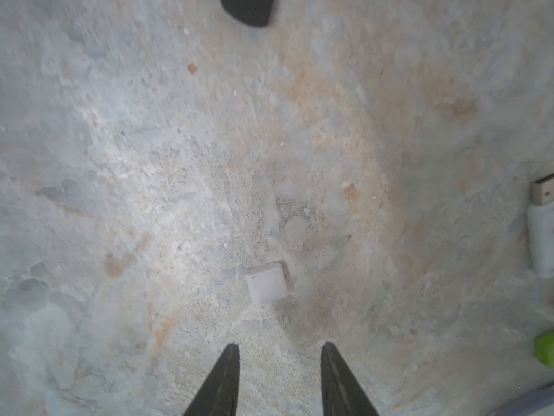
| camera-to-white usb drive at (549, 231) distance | 5.2 inches |
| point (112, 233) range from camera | 4.6 inches |
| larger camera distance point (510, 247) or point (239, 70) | point (510, 247) |
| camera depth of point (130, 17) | 3.9 inches |
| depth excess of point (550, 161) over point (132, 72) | 0.8 inches |
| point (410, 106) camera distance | 4.5 inches |
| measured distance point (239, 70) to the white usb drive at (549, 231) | 7.4 inches |
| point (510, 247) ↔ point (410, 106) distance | 3.9 inches |
